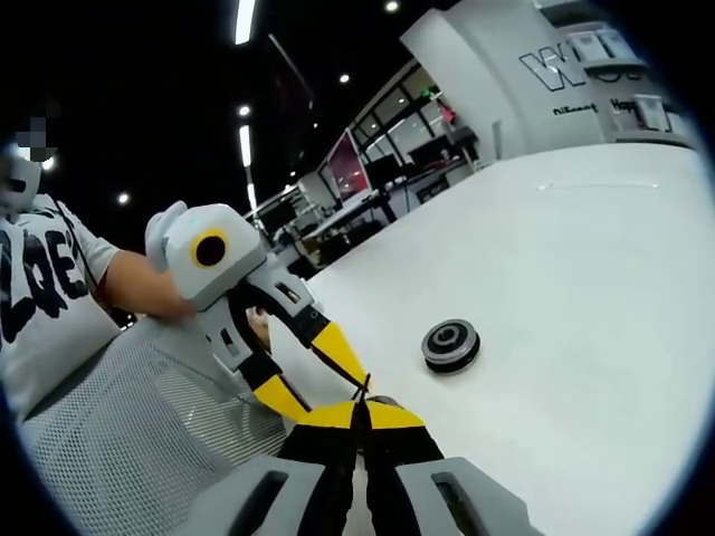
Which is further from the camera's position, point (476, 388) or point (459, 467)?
point (476, 388)

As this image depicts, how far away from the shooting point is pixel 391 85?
243.3cm

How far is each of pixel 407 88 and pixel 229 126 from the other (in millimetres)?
2600

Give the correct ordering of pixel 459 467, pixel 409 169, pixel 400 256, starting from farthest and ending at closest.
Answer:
pixel 409 169 > pixel 400 256 > pixel 459 467

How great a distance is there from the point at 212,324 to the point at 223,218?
0.078 m

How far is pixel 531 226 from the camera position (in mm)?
260

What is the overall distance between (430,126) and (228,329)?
3.764 metres

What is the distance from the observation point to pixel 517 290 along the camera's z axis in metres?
0.182

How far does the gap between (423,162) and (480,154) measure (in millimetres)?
928

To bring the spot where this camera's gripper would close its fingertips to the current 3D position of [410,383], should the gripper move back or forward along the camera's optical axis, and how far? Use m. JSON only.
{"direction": "forward", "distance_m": 0.041}

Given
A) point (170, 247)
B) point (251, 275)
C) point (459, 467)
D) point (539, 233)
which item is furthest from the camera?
point (539, 233)

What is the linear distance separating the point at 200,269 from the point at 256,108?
3.097m

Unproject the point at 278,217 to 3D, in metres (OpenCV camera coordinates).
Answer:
(-1.225, -1.021, 3.336)

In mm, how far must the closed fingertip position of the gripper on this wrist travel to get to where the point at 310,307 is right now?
71

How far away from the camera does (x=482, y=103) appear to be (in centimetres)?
145.6

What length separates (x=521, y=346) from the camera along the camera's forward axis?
0.134 metres

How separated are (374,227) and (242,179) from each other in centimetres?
284.5

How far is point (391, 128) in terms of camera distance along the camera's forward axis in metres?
3.459

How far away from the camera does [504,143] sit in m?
1.533

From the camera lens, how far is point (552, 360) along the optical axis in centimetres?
10.8

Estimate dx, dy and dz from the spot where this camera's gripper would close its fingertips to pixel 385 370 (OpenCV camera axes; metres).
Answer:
(0.019, 0.012, 0.068)

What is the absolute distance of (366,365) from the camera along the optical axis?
0.212 m

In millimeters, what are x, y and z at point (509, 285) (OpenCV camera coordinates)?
(145, 1, 196)

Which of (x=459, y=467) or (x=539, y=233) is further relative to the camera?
(x=539, y=233)

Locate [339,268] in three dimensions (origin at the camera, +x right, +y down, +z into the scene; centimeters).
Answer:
(-5.2, -4.0, 59.3)

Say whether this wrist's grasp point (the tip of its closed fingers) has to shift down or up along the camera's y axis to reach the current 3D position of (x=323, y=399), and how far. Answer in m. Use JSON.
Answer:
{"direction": "down", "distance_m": 0.044}

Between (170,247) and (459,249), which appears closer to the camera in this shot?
(170,247)
